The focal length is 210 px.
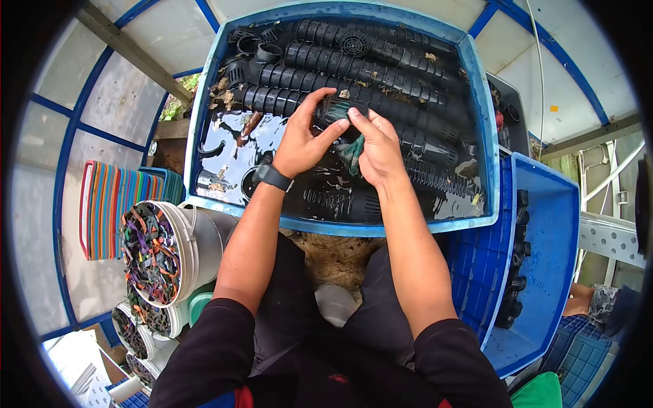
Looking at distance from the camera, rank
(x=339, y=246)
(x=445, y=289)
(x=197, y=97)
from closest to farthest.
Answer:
(x=445, y=289) → (x=197, y=97) → (x=339, y=246)

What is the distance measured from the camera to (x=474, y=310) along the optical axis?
497 mm

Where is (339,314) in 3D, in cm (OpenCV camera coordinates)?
(2.3, 33.5, 58.8)

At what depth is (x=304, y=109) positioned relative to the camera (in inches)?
11.44

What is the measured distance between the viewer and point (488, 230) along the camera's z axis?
516mm

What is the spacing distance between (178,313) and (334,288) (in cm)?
64.4

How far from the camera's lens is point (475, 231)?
1.888ft

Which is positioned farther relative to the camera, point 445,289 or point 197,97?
point 197,97

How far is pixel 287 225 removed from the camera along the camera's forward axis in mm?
417

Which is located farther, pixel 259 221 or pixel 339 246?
pixel 339 246

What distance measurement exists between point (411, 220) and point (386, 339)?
0.832 ft

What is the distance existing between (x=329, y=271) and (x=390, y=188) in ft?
2.07

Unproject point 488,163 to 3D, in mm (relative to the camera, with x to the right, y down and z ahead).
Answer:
(408, -113, 424)

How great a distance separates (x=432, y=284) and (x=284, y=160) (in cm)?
29.1

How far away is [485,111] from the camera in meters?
0.40

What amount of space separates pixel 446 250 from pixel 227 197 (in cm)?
81.2

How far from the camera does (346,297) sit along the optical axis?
2.484ft

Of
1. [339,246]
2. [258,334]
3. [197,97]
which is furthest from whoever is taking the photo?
[339,246]

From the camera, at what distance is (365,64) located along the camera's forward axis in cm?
41.5

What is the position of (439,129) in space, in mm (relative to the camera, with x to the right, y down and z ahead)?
(272, -196, 455)

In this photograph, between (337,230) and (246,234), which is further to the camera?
(337,230)

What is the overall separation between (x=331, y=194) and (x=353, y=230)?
86mm

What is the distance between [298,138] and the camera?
0.967 ft
